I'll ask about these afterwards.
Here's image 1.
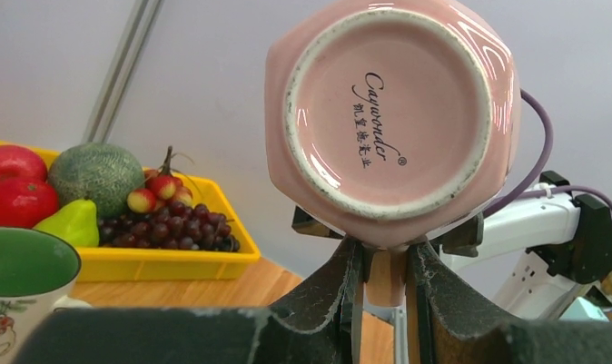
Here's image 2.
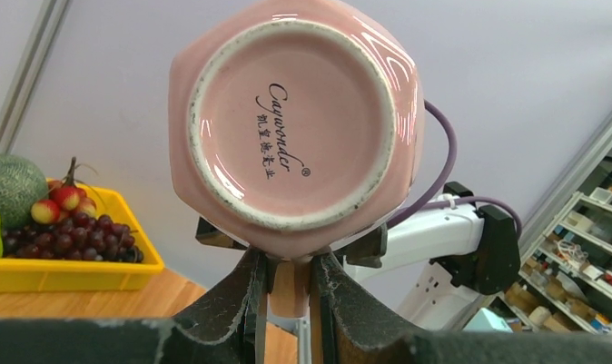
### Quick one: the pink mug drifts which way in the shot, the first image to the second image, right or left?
left

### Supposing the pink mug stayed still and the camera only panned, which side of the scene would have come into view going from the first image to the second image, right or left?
right

